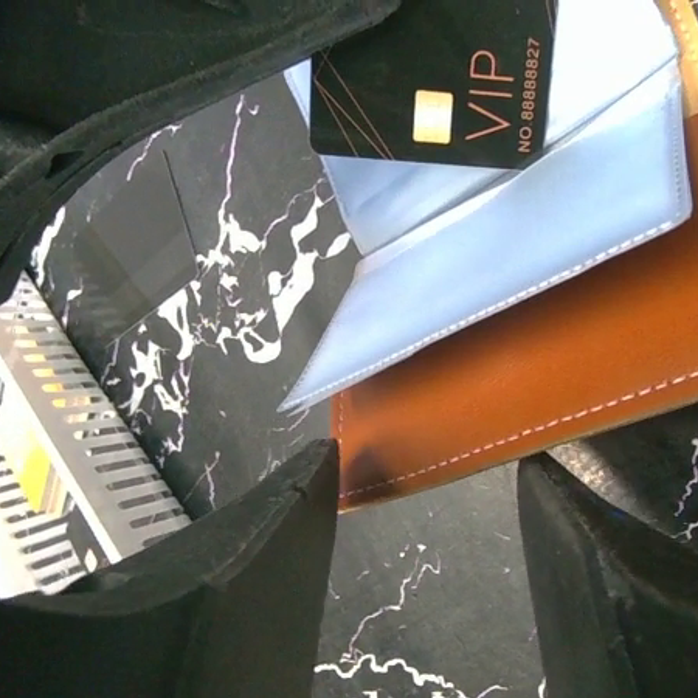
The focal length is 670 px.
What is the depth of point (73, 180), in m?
0.142
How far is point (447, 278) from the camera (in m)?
0.141
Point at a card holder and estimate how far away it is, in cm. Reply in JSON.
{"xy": [483, 233], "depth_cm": 14.8}
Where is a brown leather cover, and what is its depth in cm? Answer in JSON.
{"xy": [669, 326], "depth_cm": 11.7}
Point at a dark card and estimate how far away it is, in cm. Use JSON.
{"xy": [431, 86], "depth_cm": 15.0}
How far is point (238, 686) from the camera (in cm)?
7.0
